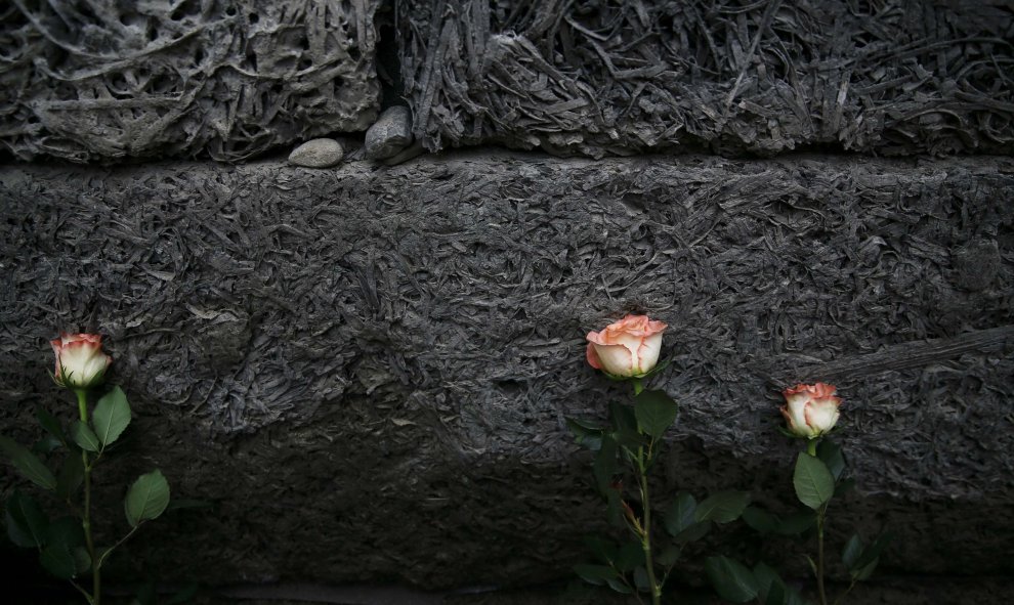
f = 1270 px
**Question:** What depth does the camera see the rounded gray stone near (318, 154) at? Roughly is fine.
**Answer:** 99cm

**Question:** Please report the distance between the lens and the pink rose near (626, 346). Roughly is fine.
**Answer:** 96cm

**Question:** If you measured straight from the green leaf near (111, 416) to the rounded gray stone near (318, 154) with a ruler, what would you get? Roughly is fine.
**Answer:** 26cm

